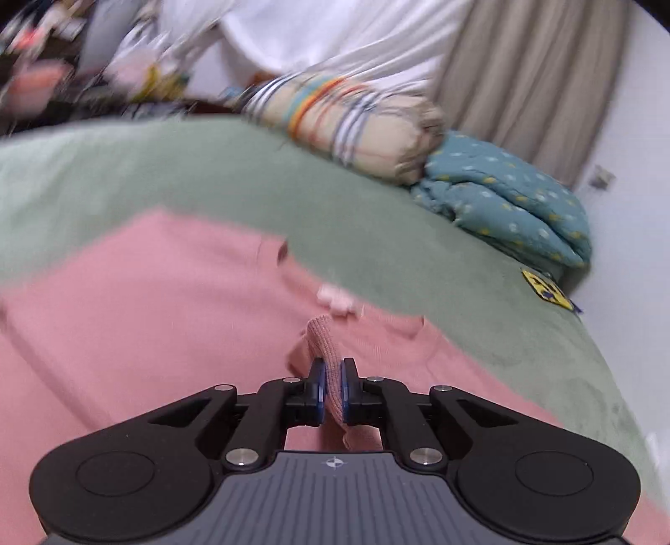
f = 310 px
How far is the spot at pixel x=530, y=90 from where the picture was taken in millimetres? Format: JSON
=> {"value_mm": 997}
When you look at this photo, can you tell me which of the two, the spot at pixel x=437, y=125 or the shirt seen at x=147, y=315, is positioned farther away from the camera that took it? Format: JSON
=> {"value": "spot at pixel x=437, y=125"}
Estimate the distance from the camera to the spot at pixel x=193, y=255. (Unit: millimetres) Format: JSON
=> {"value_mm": 247}
